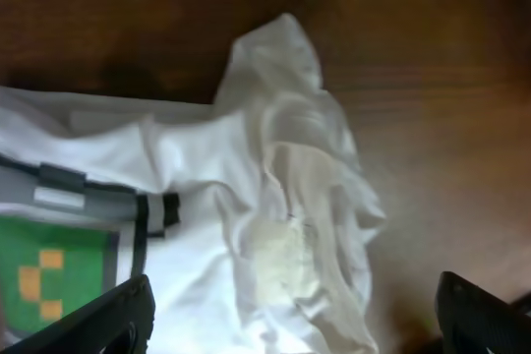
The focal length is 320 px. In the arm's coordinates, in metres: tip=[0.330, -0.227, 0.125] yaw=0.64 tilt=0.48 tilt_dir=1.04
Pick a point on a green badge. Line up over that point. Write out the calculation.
Green badge: pixel (40, 265)
Going straight down, the gripper lands at: (212, 184)
Gap right in the image ≈ -0.091 m
Gap up in the image ≈ -0.031 m
Image right, in the arm's axes = (cos(yaw), sin(yaw)) = (cos(0.64), sin(0.64)) = (0.802, 0.597)
Image up, in the arm's axes = (-sin(yaw), cos(yaw)) = (-0.597, 0.802)
Move = gap right × image right + gap up × image up = -0.091 × (0.802, 0.597) + (-0.031) × (-0.597, 0.802) = (-0.054, -0.079) m
Target = tip + move = (0.330, -0.227) + (-0.054, -0.079) = (0.276, -0.306) m
Length of the move = √((-0.054)² + (-0.079)²) = 0.096 m
Lined up before moving (within 0.02 m)? 0.096 ≥ 0.02, so no
